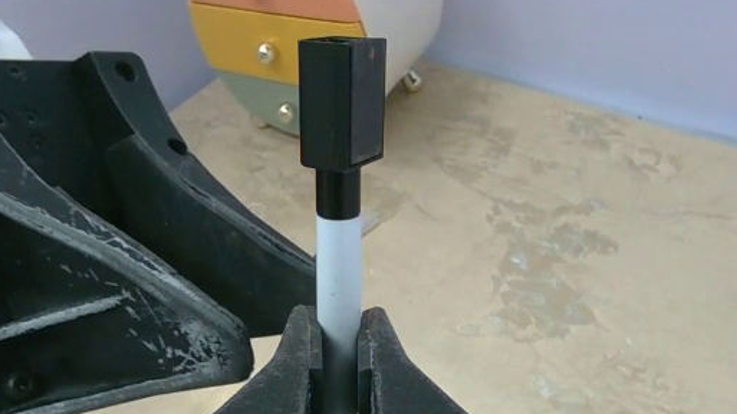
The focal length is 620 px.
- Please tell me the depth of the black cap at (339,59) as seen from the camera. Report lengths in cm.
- about 10.4 centimetres
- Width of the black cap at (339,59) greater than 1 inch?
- no
